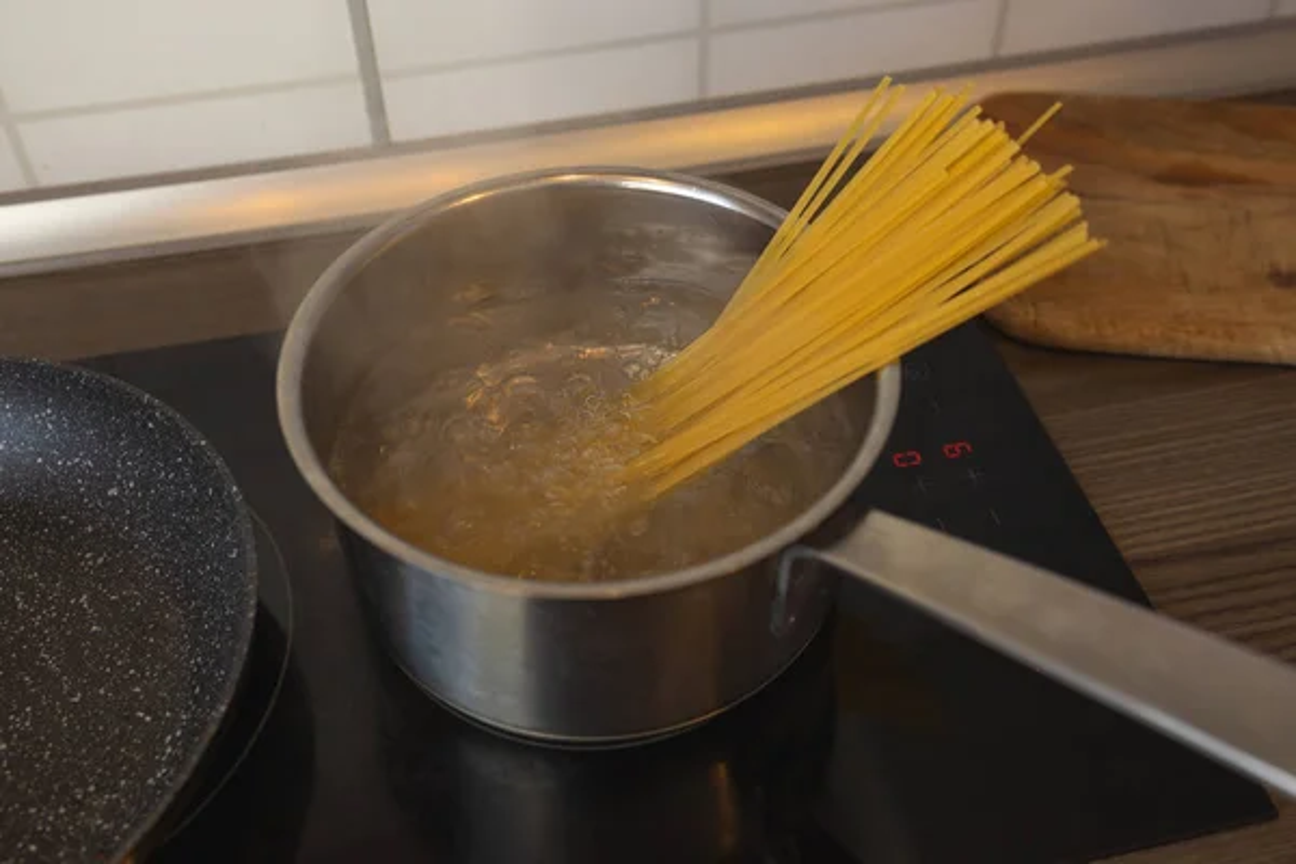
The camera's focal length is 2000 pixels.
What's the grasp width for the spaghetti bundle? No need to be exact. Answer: 5 cm
